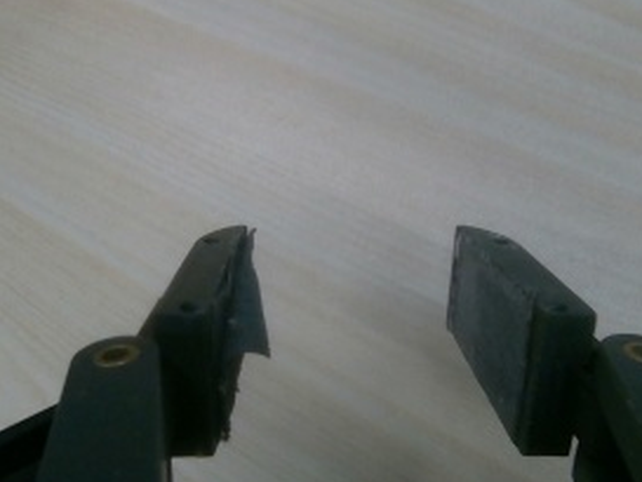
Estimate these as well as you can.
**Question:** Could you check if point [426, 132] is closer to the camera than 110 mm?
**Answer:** no

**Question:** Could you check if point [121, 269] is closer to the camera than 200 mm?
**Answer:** yes

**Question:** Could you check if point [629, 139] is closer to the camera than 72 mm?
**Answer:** no

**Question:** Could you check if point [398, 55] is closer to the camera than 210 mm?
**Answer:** yes

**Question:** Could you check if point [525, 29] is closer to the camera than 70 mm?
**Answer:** no

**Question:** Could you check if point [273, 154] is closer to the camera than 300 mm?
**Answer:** yes

